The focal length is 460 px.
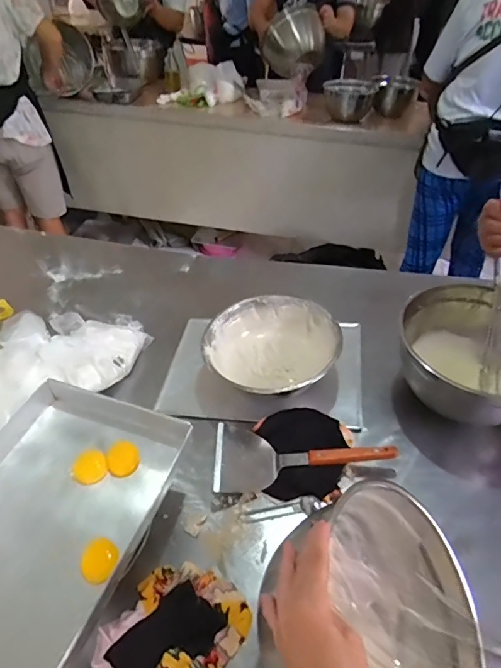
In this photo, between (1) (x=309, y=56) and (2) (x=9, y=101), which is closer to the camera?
(2) (x=9, y=101)

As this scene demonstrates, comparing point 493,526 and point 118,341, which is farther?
point 118,341

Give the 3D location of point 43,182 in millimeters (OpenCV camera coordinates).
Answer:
(-830, -608, 1846)

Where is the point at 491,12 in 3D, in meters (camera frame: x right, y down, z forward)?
(0.621, -0.829, 1.187)

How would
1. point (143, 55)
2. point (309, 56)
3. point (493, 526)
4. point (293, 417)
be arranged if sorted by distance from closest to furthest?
1. point (493, 526)
2. point (293, 417)
3. point (309, 56)
4. point (143, 55)

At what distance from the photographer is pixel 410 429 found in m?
0.759

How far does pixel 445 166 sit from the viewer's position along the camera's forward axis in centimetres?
140.9

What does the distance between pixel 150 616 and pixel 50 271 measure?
2.538 feet

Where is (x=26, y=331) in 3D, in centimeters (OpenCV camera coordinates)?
(-37.7, -0.5, 77.4)

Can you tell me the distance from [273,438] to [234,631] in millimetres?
270

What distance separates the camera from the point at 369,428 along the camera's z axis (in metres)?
0.750

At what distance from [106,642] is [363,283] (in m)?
0.825

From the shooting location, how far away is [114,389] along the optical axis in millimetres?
832

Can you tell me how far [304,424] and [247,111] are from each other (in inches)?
64.41

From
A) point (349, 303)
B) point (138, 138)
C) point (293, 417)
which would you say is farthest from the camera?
point (138, 138)

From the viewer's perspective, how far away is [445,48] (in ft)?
4.385

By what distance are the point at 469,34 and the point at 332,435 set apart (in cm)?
120.8

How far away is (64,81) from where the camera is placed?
76.20 inches

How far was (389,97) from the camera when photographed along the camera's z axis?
1851mm

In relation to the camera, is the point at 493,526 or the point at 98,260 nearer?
the point at 493,526

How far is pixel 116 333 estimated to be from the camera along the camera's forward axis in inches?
34.14

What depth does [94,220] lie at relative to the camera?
8.799 feet

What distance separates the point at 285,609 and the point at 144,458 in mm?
329
